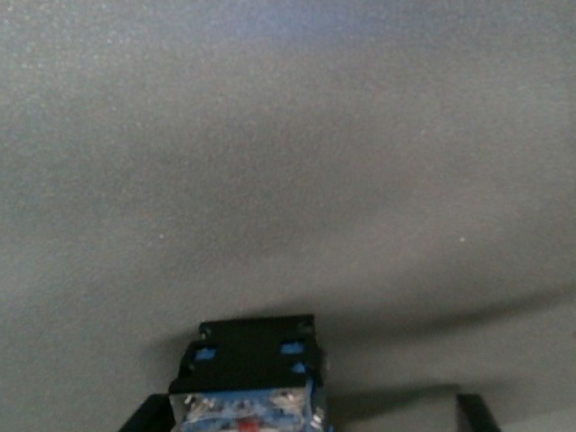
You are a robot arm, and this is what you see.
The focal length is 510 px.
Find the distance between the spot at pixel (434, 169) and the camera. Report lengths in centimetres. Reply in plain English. The spot at pixel (434, 169) is at a depth of 12.0 cm.
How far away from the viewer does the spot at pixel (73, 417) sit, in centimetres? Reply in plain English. The distance between the camera and the spot at pixel (73, 417) comes out to 15.9 cm.
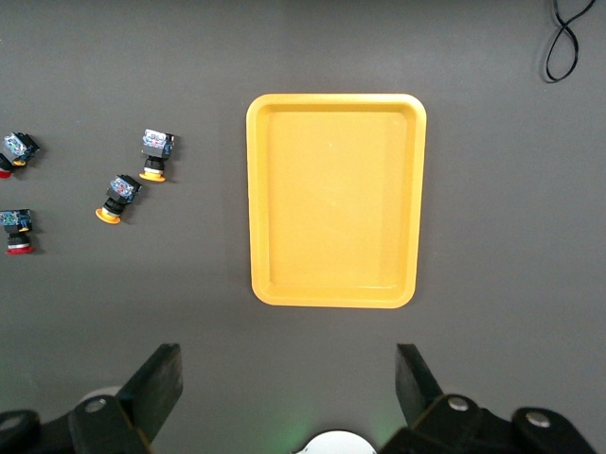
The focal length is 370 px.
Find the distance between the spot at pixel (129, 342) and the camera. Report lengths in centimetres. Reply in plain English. The spot at pixel (129, 342) is at a depth of 67.6 cm.
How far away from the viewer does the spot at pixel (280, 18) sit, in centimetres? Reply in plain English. The distance between the camera and the spot at pixel (280, 18) comes out to 54.2 cm.
